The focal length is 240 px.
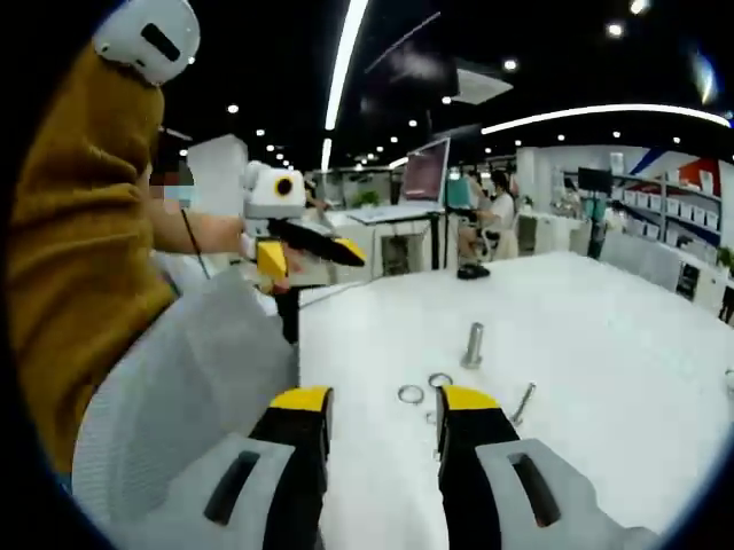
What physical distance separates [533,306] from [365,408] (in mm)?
318

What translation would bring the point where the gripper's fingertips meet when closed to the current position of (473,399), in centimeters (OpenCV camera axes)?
(3.7, -1.2, -3.9)

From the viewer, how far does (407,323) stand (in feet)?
1.12

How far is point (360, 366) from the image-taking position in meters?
0.28

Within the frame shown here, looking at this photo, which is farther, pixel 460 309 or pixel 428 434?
pixel 460 309

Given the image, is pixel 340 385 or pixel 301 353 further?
pixel 301 353

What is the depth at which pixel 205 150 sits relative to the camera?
5.062 ft

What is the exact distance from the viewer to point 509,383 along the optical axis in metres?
0.23

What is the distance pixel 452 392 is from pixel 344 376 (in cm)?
19.3

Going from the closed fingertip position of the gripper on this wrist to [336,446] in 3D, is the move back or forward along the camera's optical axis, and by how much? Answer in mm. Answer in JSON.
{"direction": "forward", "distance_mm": 59}

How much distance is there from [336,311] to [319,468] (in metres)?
0.32

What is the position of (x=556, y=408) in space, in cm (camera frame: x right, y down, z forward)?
(19.9, 14.0, 18.2)

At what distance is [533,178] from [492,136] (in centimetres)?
83.3

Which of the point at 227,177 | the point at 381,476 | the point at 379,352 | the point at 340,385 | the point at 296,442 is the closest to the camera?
the point at 296,442

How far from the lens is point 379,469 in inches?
6.43

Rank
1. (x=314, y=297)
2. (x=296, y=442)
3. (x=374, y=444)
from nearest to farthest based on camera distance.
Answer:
(x=296, y=442) → (x=374, y=444) → (x=314, y=297)

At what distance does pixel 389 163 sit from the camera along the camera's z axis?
128.59 inches

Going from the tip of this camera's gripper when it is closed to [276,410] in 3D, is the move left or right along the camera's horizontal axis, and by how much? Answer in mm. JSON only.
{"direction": "left", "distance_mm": 42}

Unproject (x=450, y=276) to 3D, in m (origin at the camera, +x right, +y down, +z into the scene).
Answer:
(0.146, -0.007, 0.457)

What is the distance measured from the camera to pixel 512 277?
1.437ft

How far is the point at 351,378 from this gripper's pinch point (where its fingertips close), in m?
0.15

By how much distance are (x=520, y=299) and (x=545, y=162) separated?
3356mm

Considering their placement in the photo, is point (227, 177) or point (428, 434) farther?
point (227, 177)

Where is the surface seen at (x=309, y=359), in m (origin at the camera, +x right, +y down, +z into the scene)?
(-0.083, 0.100, 0.288)

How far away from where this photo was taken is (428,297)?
400mm

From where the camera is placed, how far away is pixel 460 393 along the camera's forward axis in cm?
9.2

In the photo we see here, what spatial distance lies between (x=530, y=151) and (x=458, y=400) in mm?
3606
